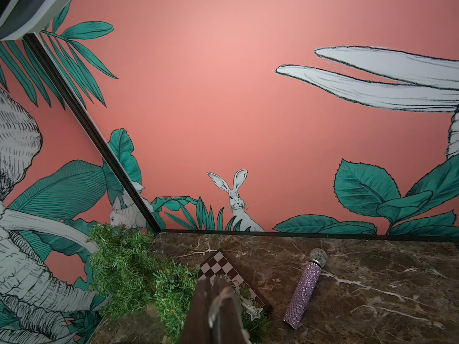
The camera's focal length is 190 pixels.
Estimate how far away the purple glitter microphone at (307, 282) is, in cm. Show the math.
True size ≈ 23.1 cm
Edge pixels: (289, 325), (322, 249)
Size in the image = √((322 - 289)² + (325 - 249)²) = 83 px
Distance from the camera = focal length · true size / size in the image = 190 · 23.1 / 83 = 52.9 cm
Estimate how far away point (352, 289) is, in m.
0.535
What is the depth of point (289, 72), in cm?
50.7
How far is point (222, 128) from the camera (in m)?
0.661
